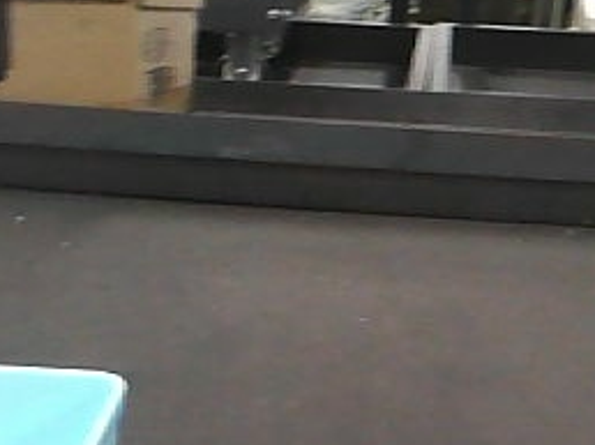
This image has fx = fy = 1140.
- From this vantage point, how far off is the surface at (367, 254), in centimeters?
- 86.9 cm
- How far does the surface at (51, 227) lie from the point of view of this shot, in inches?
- 35.8 in
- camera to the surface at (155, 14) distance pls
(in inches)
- 39.2 in
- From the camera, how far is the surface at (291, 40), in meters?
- 1.865 m
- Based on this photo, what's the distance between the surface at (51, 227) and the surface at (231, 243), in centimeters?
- 14.6 cm
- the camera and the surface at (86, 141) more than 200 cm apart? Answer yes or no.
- No
